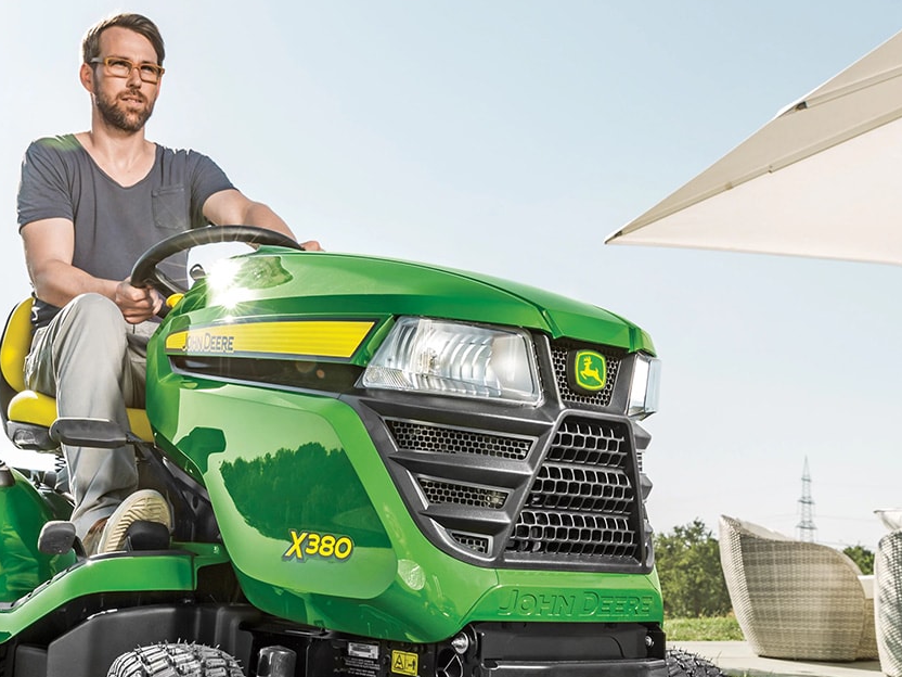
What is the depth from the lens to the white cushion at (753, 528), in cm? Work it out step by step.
Opposite edges: (719, 516), (796, 540)
Physical size across the line of sight ≈ 39.3 cm
Size in the image = √((796 − 719)² + (540 − 516)²) = 81 px
Focal length ≈ 1270 px
Depth = focal length × physical size ÷ size in the image = 1270 × 39.3 ÷ 81 = 616.2 cm
